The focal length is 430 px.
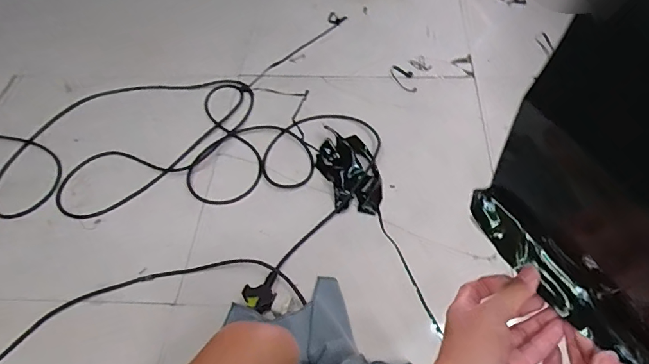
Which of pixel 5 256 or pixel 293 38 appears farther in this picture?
pixel 293 38

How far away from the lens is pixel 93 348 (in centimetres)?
75.6

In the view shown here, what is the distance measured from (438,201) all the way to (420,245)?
0.390 feet

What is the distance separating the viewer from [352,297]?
2.730 ft

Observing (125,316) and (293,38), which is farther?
(293,38)

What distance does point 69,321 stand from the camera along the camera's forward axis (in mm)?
791

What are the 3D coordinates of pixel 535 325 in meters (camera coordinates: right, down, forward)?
(0.174, 0.118, 0.351)

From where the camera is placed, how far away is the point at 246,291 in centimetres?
76.6

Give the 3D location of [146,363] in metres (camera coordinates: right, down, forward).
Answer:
(-0.287, 0.293, 0.727)

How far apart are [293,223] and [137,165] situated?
0.39 metres

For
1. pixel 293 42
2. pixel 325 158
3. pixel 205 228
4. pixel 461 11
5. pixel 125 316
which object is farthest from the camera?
pixel 293 42

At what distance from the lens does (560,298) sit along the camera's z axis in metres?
0.33

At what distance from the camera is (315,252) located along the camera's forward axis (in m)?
0.83

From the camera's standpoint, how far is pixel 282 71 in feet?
3.78

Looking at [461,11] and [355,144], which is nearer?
[355,144]

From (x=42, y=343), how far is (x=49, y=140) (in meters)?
0.52

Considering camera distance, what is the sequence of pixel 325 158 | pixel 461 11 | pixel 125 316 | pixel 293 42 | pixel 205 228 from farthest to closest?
pixel 293 42 → pixel 461 11 → pixel 325 158 → pixel 205 228 → pixel 125 316

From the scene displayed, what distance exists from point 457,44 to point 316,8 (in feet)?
1.41

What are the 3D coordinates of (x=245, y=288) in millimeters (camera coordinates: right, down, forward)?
(-137, 186, 769)

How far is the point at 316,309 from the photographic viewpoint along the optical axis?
2.456 ft

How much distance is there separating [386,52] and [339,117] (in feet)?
1.04

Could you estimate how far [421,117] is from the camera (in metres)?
1.05

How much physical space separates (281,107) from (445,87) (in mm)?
419
